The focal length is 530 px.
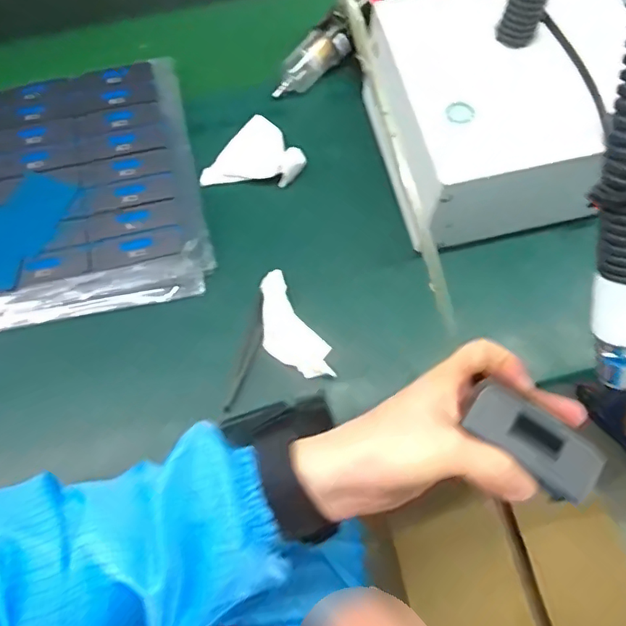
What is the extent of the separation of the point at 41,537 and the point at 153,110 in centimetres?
35.5

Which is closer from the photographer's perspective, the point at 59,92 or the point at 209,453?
the point at 209,453

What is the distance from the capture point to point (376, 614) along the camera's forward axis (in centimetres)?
24.5

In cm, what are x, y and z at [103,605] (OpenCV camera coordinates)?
(-10.4, 14.4, 26.2)

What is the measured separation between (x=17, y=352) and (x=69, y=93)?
245mm

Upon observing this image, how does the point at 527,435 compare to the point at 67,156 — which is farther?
the point at 67,156

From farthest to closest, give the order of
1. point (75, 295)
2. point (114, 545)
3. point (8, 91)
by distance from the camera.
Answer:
point (8, 91)
point (75, 295)
point (114, 545)

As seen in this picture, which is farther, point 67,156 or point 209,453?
point 67,156

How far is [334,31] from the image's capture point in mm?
474

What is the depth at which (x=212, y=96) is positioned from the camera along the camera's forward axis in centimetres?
51.0

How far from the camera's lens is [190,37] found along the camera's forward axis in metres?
0.576

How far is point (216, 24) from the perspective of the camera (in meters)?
0.586

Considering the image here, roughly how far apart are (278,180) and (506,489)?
312 millimetres

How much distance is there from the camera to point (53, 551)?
0.268 metres

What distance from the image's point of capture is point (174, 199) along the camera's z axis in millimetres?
446

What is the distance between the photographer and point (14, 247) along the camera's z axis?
1.388 ft

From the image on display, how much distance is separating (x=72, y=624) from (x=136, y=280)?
245 mm

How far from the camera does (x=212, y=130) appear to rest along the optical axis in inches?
19.21

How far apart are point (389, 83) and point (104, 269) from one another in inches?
10.20

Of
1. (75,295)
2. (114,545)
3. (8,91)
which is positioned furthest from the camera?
(8,91)

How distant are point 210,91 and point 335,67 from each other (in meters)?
0.122

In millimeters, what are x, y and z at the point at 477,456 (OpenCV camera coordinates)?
(81, 71, 262)

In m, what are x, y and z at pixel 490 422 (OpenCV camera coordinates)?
(0.092, 0.057, 0.276)
